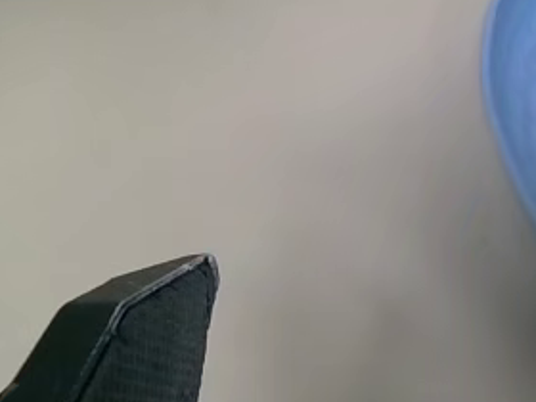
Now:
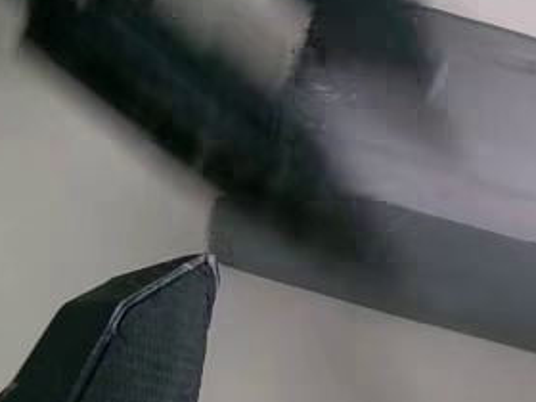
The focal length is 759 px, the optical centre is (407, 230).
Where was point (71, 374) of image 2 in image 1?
on the gripper
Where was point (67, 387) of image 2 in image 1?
on the gripper
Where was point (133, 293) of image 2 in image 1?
on the gripper
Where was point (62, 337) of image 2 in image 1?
on the gripper
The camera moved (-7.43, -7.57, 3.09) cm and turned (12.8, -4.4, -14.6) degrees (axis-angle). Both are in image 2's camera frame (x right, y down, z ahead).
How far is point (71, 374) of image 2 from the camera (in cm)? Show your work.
Same point in image 1: it moves with the camera, so can't triangulate
Depth by eye: about 6.6 cm
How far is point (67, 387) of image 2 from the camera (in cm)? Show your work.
Same point in image 1: it moves with the camera, so can't triangulate
Depth by eye: about 6.5 cm
